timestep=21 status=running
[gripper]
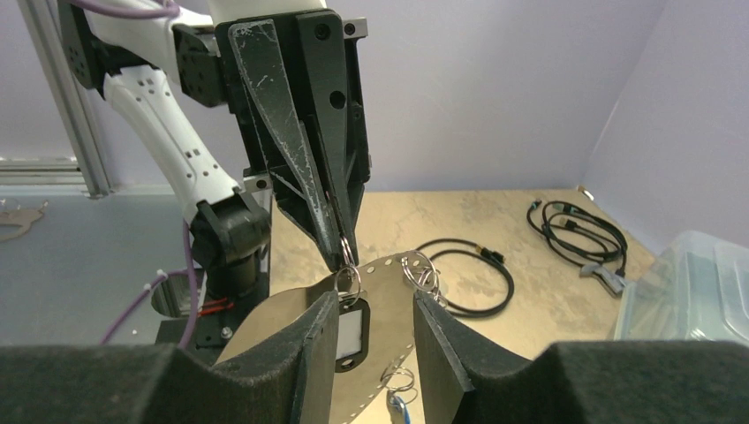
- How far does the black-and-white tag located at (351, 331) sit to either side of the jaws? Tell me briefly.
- Roughly 12 millimetres left for the black-and-white tag located at (351, 331).
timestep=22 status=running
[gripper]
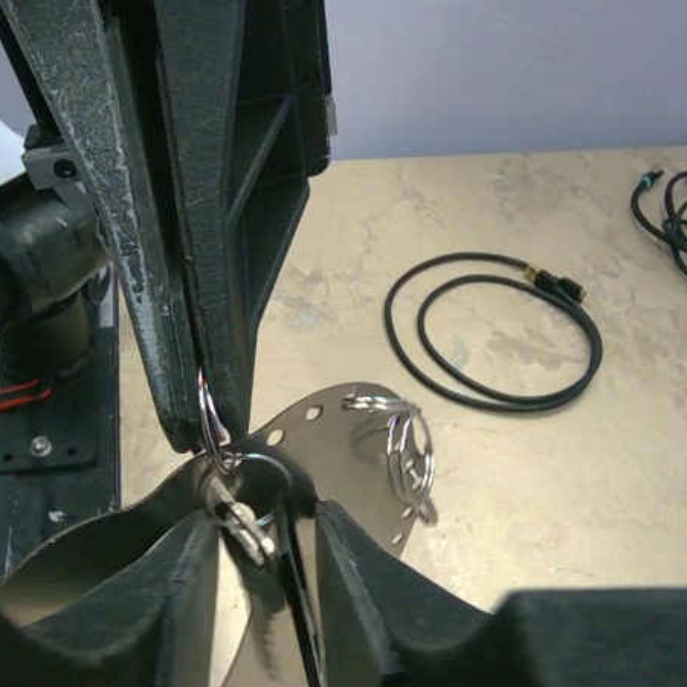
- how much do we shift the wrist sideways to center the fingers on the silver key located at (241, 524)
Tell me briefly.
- For the silver key located at (241, 524): 5 millimetres left.
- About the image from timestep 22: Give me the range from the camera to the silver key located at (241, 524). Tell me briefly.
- 126 millimetres from the camera.
